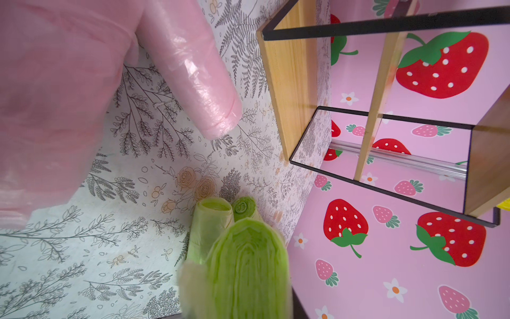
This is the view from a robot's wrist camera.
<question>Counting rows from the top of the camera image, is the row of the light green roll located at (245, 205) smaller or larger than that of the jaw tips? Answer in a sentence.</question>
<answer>The row number is smaller for the light green roll located at (245, 205).</answer>
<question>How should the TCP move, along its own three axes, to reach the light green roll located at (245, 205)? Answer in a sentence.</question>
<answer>It's 0.006 metres left, 0.110 metres down and 0.186 metres forward.</answer>
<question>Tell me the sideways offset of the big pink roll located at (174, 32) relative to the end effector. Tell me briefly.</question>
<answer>0.054 metres left.</answer>
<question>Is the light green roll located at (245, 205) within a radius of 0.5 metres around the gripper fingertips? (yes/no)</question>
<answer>Yes</answer>
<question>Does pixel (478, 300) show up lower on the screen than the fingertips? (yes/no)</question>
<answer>Yes.</answer>
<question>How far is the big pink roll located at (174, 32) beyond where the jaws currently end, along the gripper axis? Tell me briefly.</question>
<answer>Still 0.095 metres.</answer>
